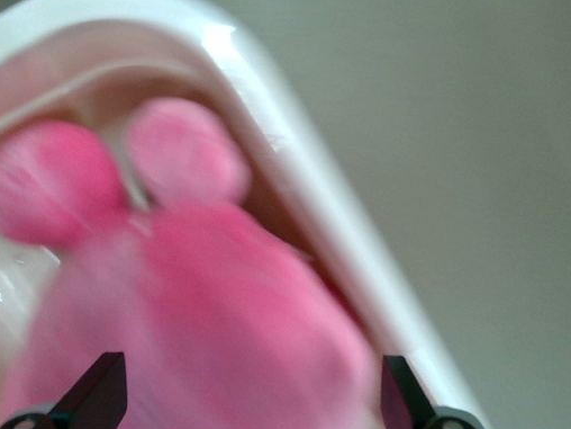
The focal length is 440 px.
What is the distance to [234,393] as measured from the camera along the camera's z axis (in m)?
0.192

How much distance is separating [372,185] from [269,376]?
0.552ft

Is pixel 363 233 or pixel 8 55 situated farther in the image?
pixel 363 233

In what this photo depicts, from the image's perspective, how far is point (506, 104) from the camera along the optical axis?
0.323 meters

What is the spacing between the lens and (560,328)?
0.356 meters

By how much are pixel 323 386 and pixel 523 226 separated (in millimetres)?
232

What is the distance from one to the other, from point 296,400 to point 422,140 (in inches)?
8.14

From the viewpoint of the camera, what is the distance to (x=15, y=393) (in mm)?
197

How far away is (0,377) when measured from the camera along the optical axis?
28.2 centimetres

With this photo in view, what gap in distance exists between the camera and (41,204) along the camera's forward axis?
0.710 ft

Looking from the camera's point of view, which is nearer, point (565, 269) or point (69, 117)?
point (69, 117)

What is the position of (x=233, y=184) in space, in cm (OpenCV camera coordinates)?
(-2.8, -1.7, 23.6)

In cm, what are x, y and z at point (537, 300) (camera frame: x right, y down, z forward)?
(20.4, 6.9, 34.9)

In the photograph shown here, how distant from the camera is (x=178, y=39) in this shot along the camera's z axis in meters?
0.270

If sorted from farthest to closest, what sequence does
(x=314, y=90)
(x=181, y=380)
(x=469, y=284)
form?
(x=469, y=284) → (x=314, y=90) → (x=181, y=380)

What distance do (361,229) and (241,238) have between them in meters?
0.131

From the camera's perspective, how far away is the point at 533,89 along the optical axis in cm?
32.5

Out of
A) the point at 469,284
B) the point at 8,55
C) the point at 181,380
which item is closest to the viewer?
the point at 181,380

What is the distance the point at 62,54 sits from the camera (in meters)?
0.259

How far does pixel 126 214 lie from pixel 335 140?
15.2 cm

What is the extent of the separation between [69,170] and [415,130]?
0.749 feet

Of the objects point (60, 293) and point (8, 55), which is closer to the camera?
point (60, 293)

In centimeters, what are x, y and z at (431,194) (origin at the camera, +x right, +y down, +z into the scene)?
(10.8, -1.5, 32.2)
